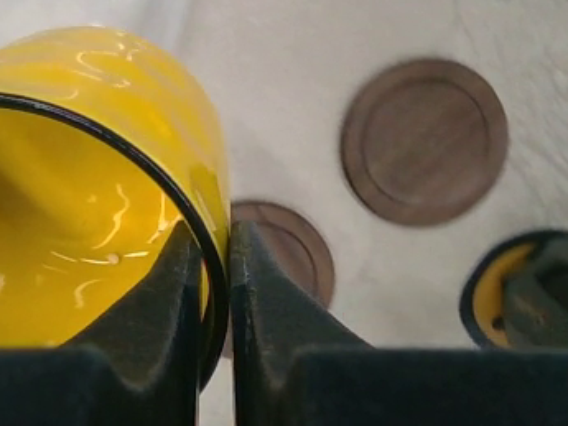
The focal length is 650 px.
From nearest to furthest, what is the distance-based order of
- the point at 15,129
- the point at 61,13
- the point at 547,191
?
the point at 15,129 < the point at 61,13 < the point at 547,191

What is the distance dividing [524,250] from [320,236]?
0.115 m

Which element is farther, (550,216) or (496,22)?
(550,216)

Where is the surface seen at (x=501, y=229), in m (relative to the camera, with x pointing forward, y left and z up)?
(0.372, -0.119, -0.008)

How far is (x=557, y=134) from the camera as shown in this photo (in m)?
0.363

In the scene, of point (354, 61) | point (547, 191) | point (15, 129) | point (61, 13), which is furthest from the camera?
point (547, 191)

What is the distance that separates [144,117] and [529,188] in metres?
0.288

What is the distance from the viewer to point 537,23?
34.7 cm

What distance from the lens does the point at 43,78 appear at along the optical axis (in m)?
0.122

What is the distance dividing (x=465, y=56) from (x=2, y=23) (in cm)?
24.0

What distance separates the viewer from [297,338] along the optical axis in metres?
0.083

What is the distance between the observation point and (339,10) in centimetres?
33.1

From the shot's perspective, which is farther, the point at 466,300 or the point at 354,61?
the point at 466,300

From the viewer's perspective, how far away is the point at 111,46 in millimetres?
167

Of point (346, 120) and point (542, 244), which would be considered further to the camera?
point (542, 244)

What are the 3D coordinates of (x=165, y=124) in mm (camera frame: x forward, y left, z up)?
(139, 26, 19)

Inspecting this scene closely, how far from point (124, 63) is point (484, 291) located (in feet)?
0.917

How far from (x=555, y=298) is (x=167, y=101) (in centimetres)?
22.7

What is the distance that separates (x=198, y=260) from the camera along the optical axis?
0.383 feet

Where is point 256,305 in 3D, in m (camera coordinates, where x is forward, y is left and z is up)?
(0.095, 0.004, -0.013)

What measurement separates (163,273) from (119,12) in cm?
24.4

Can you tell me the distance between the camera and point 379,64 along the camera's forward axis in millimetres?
340

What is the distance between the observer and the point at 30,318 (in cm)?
17.0
